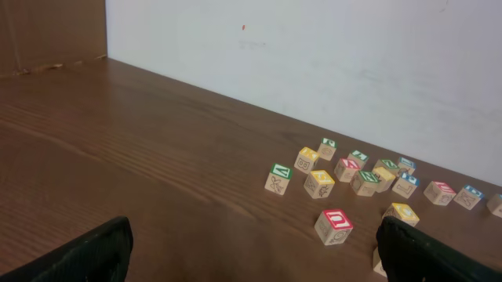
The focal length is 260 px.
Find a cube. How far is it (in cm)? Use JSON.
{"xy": [333, 227], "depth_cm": 29.9}
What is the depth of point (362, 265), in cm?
29.9
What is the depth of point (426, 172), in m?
0.545
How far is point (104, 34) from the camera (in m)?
0.639
